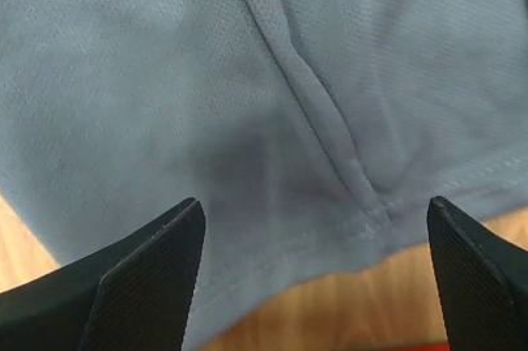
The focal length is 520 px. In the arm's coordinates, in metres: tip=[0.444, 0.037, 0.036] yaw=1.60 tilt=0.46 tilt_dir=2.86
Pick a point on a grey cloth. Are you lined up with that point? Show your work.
Grey cloth: pixel (313, 30)
Going straight down, the gripper lands at: (305, 178)
Gap right in the image ≈ 0.003 m
Gap up in the image ≈ 0.048 m
Image right, in the arm's axes = (cos(yaw), sin(yaw)) = (cos(1.60), sin(1.60)) = (-0.029, 1.000)
Image up, in the arm's axes = (-sin(yaw), cos(yaw)) = (-1.000, -0.029)
Move = gap right × image right + gap up × image up = 0.003 × (-0.029, 1.000) + 0.048 × (-1.000, -0.029) = (-0.048, 0.002) m
Target = tip + move = (0.444, 0.037) + (-0.048, 0.002) = (0.396, 0.039) m
Length of the move = √((-0.048)² + 0.002²) = 0.048 m
Lined up (within 0.02 m)? 0.048 ≥ 0.02, so no
